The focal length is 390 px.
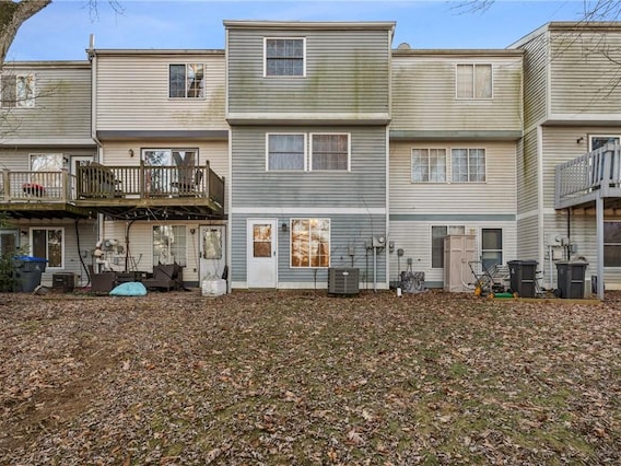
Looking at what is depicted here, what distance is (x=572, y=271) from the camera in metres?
10.1

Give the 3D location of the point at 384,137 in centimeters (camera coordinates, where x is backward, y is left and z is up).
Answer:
(-1221, -232, 301)

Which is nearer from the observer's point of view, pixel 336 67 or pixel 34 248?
pixel 336 67

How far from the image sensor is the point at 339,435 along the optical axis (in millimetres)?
3891

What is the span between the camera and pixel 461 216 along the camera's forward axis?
13.3 meters

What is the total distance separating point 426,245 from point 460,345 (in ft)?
24.4

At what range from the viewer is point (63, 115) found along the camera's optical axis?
13774 millimetres

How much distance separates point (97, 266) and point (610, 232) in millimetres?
16804

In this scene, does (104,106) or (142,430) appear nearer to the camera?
(142,430)

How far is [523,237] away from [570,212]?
1.55 m

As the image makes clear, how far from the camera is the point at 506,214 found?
13.3m

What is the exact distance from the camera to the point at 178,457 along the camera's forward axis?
145 inches

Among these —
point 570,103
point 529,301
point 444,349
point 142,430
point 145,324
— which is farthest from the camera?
point 570,103

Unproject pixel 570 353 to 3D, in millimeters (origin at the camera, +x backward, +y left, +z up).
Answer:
(-5793, -3876, -1803)

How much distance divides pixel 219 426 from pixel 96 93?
41.9 feet

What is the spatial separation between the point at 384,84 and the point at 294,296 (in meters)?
6.99

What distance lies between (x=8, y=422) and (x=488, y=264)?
13.0 meters

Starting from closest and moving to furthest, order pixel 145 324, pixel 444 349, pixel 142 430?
pixel 142 430, pixel 444 349, pixel 145 324

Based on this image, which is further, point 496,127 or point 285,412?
point 496,127

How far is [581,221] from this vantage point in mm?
11929

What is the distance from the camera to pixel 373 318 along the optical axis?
26.2ft

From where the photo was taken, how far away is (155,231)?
13.6 metres

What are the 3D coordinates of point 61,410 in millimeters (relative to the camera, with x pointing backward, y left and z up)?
(-4633, 2969, -2121)
